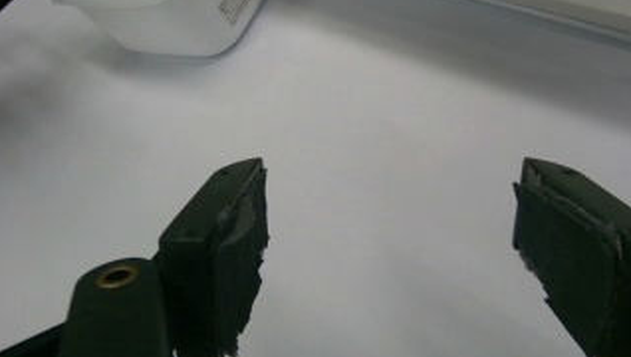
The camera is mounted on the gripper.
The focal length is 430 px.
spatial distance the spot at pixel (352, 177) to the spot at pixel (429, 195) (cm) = 4.0
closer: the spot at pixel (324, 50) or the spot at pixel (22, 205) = spot at pixel (324, 50)
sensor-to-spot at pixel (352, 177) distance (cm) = 21.5
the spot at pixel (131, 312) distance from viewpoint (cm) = 6.3
